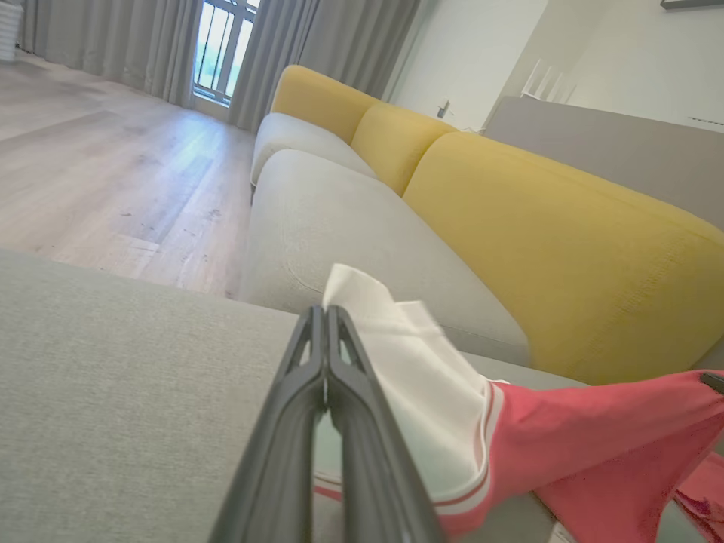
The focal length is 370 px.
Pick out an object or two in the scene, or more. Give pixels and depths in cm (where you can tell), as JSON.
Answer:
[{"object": "white sleeve", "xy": [420, 377]}, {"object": "wooden floor", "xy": [29, 150], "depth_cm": 127.2}]

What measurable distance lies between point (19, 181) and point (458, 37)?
241.6cm

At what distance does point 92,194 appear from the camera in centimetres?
119.4

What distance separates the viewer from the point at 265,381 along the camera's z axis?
0.297 meters

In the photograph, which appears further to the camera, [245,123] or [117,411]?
[245,123]

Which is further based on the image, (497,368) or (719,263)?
(719,263)

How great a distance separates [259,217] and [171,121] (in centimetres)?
211.6

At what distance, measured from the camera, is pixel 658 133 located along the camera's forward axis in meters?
1.064

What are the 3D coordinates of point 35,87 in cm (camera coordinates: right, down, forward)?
(-192.6, -110.3, 195.7)

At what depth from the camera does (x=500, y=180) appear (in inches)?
43.91

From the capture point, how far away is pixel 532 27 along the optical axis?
1.704m

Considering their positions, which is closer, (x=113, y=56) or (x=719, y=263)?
(x=719, y=263)

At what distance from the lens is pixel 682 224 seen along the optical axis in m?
0.699

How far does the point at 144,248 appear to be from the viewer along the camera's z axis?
41.24 inches

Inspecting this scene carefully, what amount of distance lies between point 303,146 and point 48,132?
44.81 inches

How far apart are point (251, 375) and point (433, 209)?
1208 mm

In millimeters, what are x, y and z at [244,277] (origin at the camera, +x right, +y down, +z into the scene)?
(-256, 13, 782)

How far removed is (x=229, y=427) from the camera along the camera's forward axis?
24.5 cm
